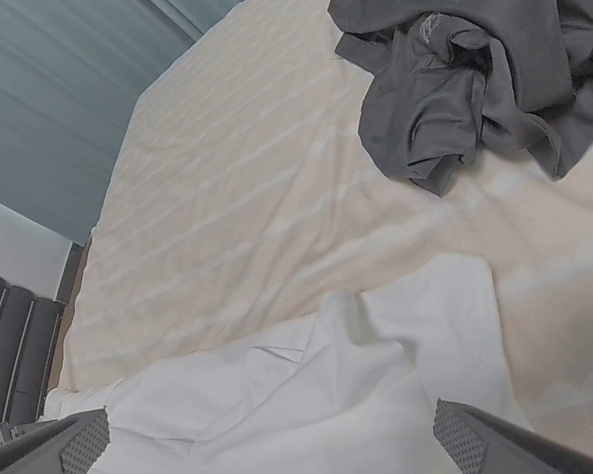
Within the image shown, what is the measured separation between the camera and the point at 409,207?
0.946ft

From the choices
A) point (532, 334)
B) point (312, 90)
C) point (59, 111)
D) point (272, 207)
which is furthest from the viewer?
point (59, 111)

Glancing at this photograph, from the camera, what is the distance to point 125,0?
113.5 cm

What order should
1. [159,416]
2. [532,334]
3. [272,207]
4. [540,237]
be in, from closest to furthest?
[532,334] < [540,237] < [159,416] < [272,207]

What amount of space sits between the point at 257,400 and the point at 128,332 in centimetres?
29.8

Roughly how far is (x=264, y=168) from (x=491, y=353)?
13.29 inches

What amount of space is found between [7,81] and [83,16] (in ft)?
1.762

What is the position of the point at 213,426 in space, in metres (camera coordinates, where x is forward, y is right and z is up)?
(0.267, -0.069, -0.163)

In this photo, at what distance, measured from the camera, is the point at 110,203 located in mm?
807

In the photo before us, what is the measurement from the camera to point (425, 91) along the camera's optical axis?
0.252m

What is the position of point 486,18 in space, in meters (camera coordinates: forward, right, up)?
(0.187, 0.125, 0.139)

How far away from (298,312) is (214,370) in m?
0.096

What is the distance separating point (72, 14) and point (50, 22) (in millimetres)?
111

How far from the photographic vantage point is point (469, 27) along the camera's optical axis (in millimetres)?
198

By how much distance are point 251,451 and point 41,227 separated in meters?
2.375

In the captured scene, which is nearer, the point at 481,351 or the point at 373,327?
the point at 481,351

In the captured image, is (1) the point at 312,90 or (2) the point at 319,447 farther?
(1) the point at 312,90

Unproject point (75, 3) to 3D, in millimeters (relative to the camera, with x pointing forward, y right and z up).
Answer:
(1082, -892, 976)

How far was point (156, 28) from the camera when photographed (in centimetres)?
125.9

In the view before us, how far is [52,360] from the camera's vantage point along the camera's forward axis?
5.410ft

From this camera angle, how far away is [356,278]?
0.286 m

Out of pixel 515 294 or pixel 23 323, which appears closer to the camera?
pixel 515 294

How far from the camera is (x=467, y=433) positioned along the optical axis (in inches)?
3.01
